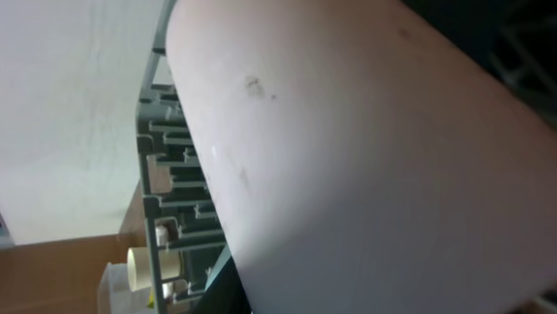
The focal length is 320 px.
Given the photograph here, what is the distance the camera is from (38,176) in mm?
784

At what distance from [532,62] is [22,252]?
1527 millimetres

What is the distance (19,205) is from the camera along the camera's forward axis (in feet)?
2.934

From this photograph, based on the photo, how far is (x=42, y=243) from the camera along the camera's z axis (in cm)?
118.8

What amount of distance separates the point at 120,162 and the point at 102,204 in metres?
0.304

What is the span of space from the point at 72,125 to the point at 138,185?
336 mm

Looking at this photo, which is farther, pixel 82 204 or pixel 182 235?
pixel 82 204

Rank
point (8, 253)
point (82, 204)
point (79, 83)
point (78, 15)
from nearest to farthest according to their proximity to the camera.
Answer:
point (78, 15) < point (79, 83) < point (82, 204) < point (8, 253)

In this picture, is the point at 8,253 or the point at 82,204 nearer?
the point at 82,204

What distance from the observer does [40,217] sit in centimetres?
99.3

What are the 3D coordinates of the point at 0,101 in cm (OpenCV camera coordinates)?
(-49.6, -9.9, 54.2)

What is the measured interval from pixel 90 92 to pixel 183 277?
0.412 metres

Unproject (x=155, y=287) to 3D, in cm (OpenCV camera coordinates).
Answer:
(-14.5, 15.3, 36.4)

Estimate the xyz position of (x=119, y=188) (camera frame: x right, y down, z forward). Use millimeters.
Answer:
(-493, 98, 958)

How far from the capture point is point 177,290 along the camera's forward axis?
36.9 centimetres

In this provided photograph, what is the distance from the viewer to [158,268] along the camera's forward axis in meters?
0.374

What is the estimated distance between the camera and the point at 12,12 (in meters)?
0.418

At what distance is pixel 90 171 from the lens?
32.57 inches

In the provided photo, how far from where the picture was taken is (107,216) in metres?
1.130

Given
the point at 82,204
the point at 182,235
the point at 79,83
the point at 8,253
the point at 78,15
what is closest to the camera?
the point at 182,235

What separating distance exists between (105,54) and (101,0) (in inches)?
4.05

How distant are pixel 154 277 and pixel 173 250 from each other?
0.037m

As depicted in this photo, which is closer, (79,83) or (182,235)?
(182,235)
